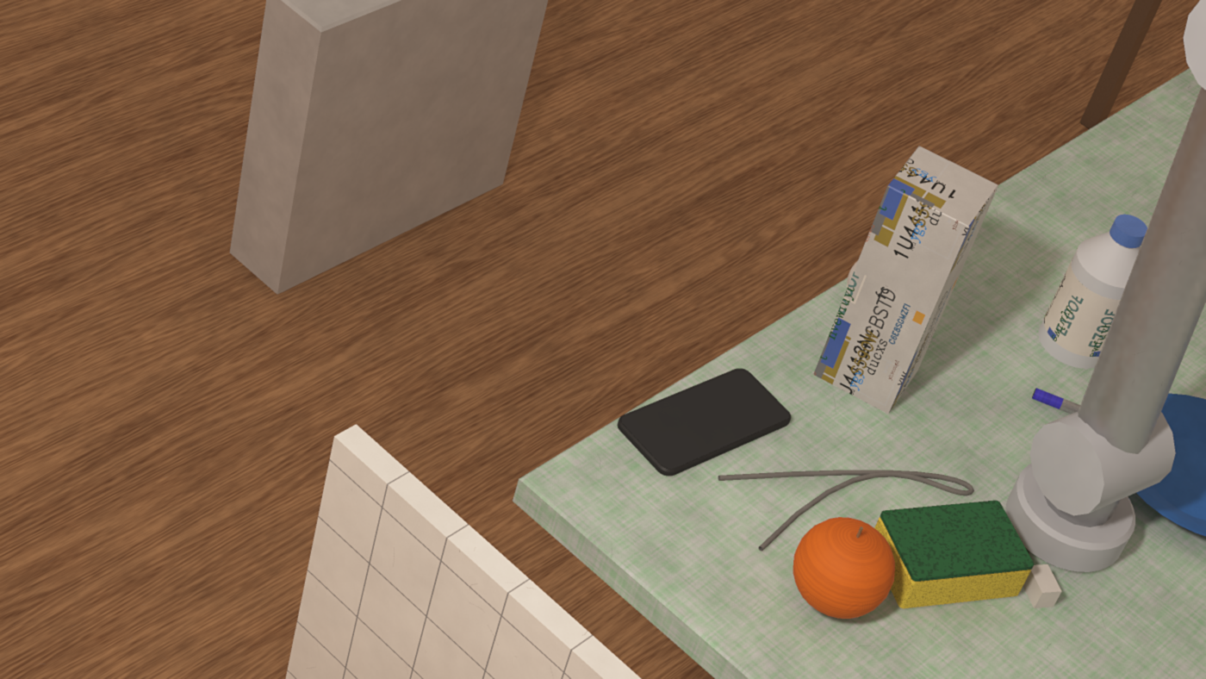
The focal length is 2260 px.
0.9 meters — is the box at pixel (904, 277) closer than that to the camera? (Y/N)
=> N
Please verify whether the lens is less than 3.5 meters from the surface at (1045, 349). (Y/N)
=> Y
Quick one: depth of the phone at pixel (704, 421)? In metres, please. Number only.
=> 1.86
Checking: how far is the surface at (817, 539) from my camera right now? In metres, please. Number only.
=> 1.72
